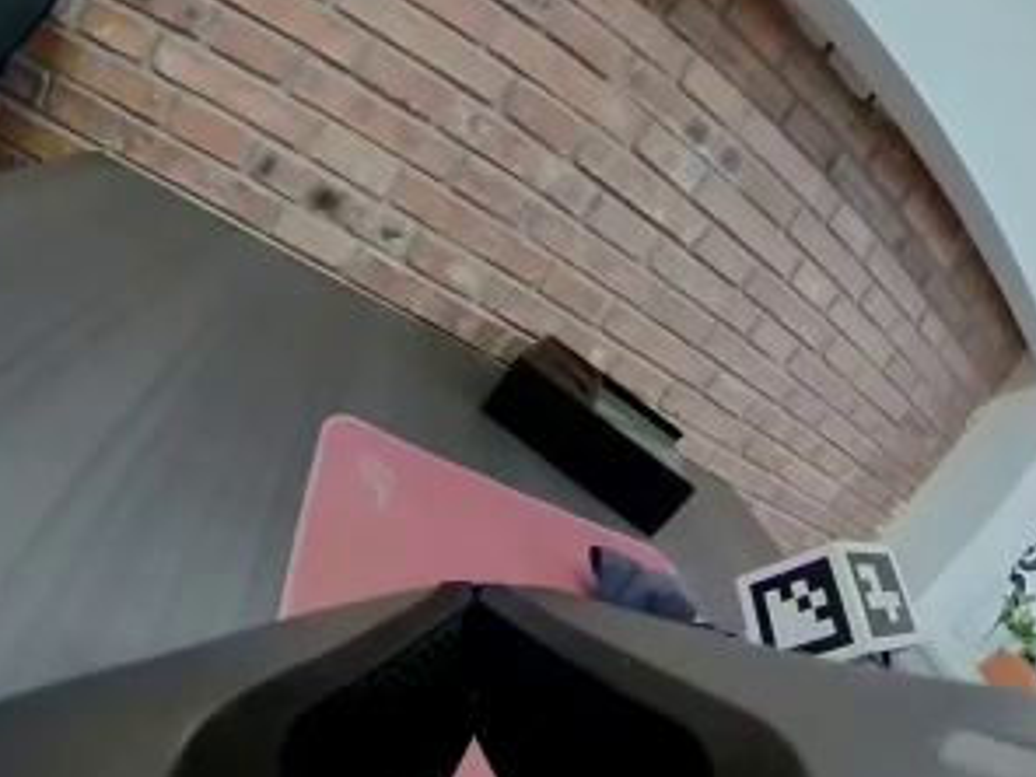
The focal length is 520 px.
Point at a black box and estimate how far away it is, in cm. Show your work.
Pixel: (558, 404)
Endpoints: (512, 367), (685, 499)
Size in the image = √((685 − 512)² + (499 − 367)²) = 218 px
Real size ≈ 24.4 cm
Depth = focal length × real size ÷ size in the image = 520 × 24.4 ÷ 218 = 58.2 cm
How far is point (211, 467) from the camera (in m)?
0.30
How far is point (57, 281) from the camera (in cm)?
34.6
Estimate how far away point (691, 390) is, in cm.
84.6
